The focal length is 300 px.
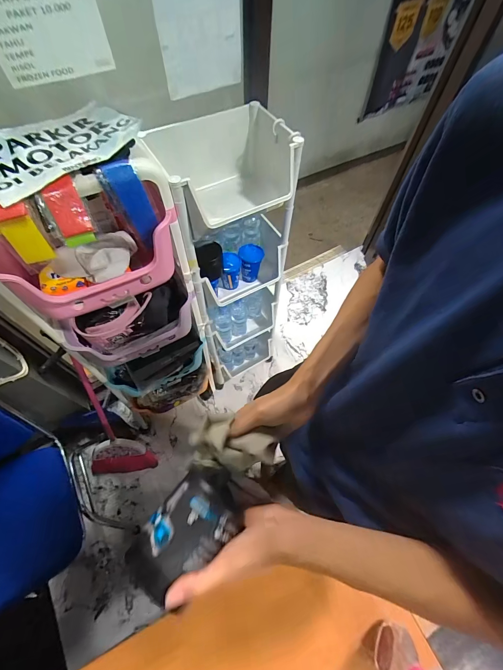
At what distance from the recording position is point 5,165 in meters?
0.545

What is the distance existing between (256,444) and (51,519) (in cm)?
105.7

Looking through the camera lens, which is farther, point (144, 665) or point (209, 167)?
point (209, 167)

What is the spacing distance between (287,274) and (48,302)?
2.102 metres

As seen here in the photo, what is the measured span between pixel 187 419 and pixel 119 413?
39.0 cm

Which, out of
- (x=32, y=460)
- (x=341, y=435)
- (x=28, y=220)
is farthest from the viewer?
(x=32, y=460)

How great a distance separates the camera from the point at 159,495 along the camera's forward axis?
1.474m

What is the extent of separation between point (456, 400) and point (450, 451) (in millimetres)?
55

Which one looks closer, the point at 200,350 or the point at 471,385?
the point at 471,385

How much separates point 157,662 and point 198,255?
0.911m

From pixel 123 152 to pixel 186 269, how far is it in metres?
0.323

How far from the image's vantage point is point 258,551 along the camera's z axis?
331 millimetres

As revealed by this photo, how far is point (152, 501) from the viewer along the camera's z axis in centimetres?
145.8

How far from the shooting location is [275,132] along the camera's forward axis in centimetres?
77.3

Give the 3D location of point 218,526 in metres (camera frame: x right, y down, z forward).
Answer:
(-0.036, 0.214, 0.330)

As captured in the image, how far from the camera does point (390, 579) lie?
12.73 inches

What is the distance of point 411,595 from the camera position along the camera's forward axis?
0.309 meters

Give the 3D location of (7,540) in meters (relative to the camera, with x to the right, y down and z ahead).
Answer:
(-0.780, 0.657, 0.943)

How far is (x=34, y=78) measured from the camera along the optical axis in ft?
2.117

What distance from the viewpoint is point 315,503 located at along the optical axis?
503 mm

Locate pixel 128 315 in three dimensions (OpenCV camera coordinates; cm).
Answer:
(-39.8, -6.2, 95.5)

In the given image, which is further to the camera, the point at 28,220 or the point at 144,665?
the point at 144,665

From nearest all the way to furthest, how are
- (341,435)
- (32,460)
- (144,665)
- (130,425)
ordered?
(341,435) < (144,665) < (32,460) < (130,425)
